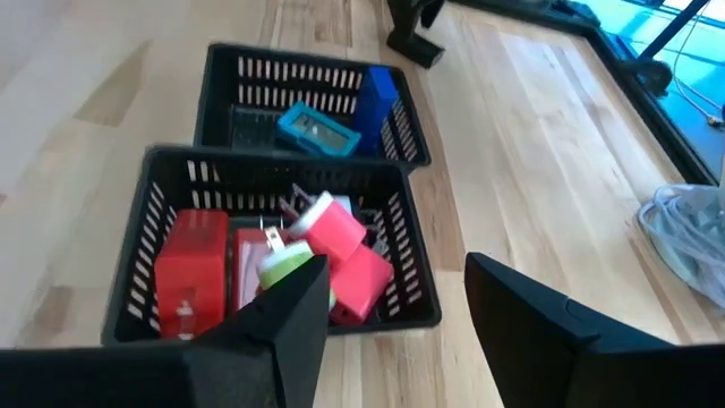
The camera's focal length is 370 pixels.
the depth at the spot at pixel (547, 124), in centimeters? 42.4 cm.
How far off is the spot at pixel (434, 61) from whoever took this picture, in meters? 0.420 m.
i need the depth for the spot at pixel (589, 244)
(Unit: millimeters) 327 mm.
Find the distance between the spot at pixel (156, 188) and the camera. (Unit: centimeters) 20.2 cm.
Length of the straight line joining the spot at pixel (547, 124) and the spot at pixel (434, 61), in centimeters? 15.0 cm.
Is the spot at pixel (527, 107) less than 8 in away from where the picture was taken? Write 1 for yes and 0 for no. 0
